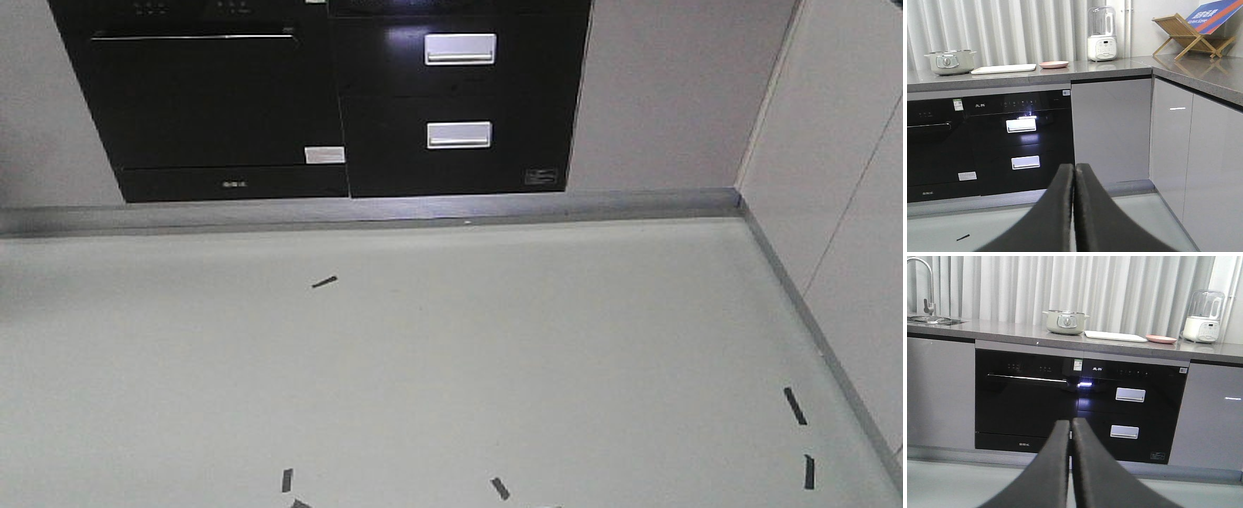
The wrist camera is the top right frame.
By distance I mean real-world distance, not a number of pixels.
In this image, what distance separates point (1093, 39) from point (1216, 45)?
0.79 metres

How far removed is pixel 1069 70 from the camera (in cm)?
152.6

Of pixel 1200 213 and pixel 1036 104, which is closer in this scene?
pixel 1200 213

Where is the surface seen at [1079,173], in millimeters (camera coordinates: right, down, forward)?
(2, 22, 105)

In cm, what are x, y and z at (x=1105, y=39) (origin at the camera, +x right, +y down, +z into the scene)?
(20.7, -54.5, 180.3)

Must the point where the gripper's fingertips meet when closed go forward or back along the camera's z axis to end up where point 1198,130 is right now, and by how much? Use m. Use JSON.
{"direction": "forward", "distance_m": 0.916}

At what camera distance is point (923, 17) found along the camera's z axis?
1.90 meters

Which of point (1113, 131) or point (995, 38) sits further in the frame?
point (995, 38)

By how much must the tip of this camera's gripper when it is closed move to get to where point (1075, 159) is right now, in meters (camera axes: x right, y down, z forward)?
(0.000, 0.227, 1.489)

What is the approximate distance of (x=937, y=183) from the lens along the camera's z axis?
1.57 meters

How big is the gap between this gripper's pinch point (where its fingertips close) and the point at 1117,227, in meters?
0.05

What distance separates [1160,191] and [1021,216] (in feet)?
2.75

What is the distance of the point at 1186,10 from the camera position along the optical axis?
1985 millimetres

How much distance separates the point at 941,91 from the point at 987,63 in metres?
0.66

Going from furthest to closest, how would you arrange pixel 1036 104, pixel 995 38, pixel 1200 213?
1. pixel 995 38
2. pixel 1036 104
3. pixel 1200 213

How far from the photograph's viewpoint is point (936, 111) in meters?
1.43

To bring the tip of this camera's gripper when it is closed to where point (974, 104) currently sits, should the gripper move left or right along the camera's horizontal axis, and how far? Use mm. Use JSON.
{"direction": "left", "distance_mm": 555}

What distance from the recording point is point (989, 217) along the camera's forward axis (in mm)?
1599

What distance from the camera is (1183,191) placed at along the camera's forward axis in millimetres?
1227

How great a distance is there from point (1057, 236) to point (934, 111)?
5.139 feet

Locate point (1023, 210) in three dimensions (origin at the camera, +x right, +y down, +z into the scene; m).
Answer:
(-0.320, 0.577, 1.634)

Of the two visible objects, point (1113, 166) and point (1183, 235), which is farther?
point (1113, 166)

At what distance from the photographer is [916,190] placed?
61.86 inches

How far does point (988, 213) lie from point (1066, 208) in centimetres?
173.8

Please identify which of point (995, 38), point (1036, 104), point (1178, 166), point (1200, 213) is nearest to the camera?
point (1200, 213)

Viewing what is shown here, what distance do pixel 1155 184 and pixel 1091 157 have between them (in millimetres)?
421

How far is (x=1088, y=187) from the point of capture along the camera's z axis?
0.09 meters
